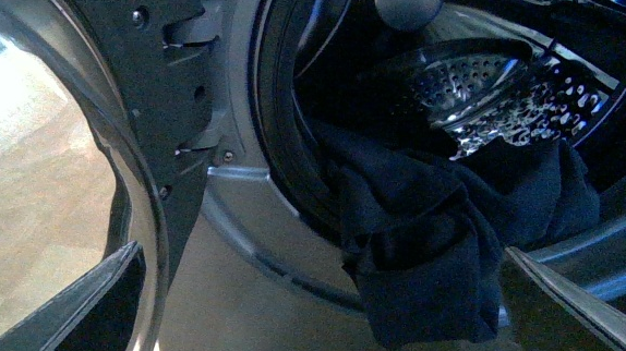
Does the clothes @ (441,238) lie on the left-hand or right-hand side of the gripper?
Right
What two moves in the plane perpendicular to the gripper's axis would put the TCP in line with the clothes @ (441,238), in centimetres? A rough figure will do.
13 cm right, 16 cm down
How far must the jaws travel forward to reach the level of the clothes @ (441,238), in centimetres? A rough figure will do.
21 cm
